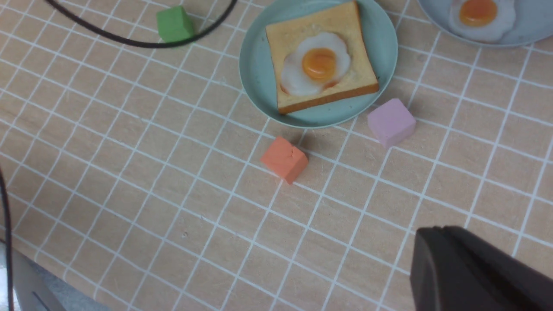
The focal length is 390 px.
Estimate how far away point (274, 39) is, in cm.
48.3
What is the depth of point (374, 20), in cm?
47.6
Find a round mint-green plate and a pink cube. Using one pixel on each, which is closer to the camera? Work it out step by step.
Round mint-green plate: at (327, 115), depth ≈ 46.1 cm
Pink cube: at (390, 119), depth ≈ 40.9 cm
Comparison: 40.9 < 46.1
Closer to the camera: pink cube
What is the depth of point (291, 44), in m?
0.47
